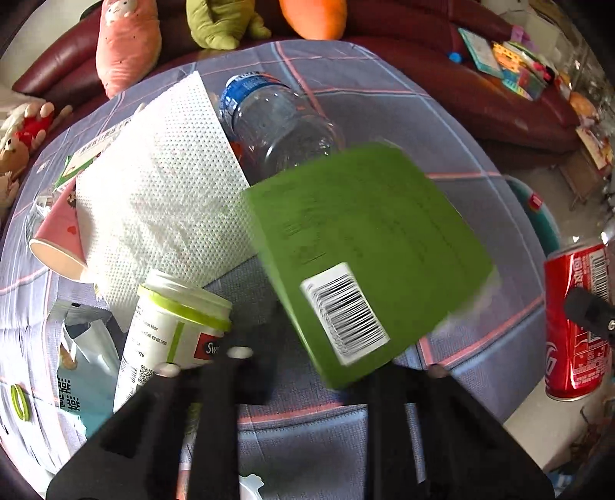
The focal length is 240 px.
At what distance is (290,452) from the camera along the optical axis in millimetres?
104

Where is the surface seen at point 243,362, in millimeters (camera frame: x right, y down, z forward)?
(-21, 40, 76)

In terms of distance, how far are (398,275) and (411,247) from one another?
1.4 cm

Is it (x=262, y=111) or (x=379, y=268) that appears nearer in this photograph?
(x=379, y=268)

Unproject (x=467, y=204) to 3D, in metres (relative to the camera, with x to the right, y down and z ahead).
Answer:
(0.156, -0.043, 0.179)

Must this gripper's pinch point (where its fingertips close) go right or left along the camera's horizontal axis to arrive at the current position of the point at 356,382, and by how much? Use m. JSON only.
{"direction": "right", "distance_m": 0.020}

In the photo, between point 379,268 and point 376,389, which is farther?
point 379,268

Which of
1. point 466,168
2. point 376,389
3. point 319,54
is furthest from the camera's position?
point 319,54

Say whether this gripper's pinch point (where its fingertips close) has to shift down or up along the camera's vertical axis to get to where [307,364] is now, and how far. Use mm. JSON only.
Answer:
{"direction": "down", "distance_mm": 33}

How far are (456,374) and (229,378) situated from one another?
0.148 m

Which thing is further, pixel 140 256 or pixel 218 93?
pixel 218 93

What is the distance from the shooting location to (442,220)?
0.095 meters

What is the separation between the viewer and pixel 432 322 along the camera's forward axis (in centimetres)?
7.6

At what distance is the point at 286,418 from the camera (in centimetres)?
11.4

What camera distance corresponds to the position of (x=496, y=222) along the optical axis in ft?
0.562

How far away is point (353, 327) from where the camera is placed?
0.254 feet

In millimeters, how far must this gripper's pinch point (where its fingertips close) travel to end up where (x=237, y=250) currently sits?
56

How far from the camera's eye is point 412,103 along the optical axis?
0.248 meters

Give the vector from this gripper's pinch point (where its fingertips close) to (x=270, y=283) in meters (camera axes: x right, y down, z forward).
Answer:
(-0.019, -0.013, 0.020)

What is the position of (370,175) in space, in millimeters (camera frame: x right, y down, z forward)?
(34, -36, 107)

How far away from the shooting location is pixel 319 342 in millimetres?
76

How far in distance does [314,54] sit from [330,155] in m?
0.375

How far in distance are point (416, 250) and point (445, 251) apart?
0.015 m

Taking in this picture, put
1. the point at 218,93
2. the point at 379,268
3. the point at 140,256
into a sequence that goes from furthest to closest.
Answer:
the point at 218,93
the point at 140,256
the point at 379,268

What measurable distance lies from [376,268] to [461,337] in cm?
11.1

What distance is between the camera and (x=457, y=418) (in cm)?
4.5

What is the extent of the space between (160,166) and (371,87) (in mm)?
295
